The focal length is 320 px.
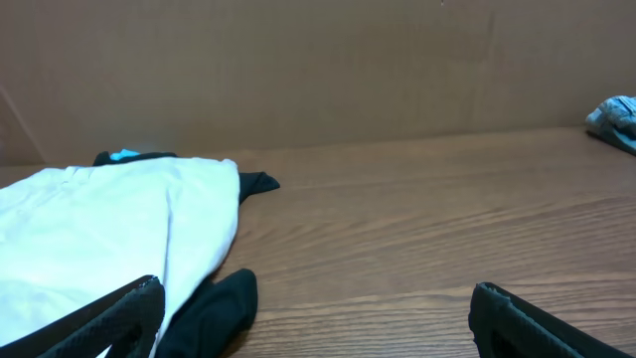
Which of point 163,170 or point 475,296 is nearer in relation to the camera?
point 475,296

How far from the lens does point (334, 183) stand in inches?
19.61

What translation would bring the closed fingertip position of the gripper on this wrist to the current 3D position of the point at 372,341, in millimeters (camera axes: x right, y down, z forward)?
(45, 100, 172)

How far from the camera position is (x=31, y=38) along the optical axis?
0.476m

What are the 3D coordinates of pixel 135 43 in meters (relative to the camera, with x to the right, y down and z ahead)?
(-0.284, -0.212, 0.495)

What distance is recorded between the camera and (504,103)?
636 mm

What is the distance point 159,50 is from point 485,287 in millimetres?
562

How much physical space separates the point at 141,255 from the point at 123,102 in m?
0.352

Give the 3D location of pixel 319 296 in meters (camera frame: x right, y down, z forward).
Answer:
(0.000, 0.112, 0.309)

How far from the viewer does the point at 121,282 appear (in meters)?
0.277

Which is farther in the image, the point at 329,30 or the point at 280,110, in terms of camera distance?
the point at 280,110

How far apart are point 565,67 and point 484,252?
48.7cm

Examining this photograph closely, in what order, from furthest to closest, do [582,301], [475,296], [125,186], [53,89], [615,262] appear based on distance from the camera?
[53,89]
[125,186]
[615,262]
[582,301]
[475,296]

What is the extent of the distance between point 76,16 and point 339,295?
1.759 feet

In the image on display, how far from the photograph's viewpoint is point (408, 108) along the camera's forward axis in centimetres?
61.3

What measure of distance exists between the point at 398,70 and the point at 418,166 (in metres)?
0.177

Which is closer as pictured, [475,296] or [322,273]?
[475,296]

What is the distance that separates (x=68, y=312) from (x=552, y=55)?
794mm

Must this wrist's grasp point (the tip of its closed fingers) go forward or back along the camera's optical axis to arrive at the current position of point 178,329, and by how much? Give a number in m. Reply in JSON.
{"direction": "forward", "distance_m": 0.155}

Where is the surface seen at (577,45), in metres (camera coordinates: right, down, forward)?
(0.480, -0.250, 0.592)

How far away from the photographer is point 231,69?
1.750ft

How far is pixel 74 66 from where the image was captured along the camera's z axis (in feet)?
1.648

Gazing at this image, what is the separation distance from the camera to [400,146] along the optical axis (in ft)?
1.991

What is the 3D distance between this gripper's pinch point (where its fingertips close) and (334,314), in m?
0.214

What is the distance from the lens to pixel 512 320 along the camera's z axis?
7.6 centimetres

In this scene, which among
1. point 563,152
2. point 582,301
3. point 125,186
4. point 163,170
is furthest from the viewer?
point 563,152

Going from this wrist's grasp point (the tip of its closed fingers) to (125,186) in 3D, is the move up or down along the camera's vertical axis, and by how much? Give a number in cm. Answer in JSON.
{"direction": "up", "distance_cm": 2.6}
